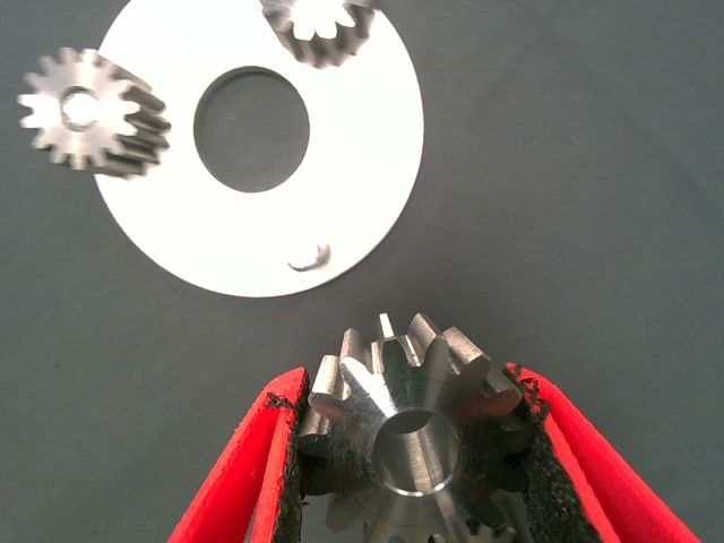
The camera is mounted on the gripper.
Operator: What depth does the camera see the round silver plate at (362, 170) at? I need it in centimeters.
Robot: approximately 18 cm
Operator: How far does the camera sit from the smaller gear at (413, 436)? I need it in centimeters.
Robot: approximately 9 cm
Operator: Is the camera more than 11 cm away from the spot at (40, 170)? (yes/no)
Robot: yes
Operator: Between the spot at (215, 114) and the spot at (381, 518), which is further from where the shot was taken?
Robot: the spot at (215, 114)
Operator: So how far is the spot at (40, 170) from the spot at (381, 518)? I need it in centimeters.
Robot: approximately 20 cm
